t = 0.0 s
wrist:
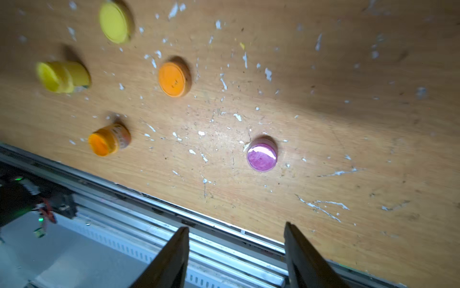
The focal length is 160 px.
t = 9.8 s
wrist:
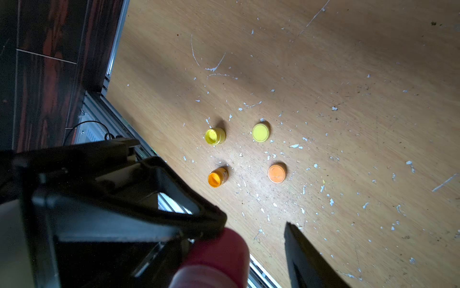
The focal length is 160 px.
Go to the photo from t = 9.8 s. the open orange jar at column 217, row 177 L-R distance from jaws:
Left by 3.2 centimeters
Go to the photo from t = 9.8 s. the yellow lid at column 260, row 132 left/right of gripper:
Right
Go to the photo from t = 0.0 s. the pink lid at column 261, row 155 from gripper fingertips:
8.9 centimeters
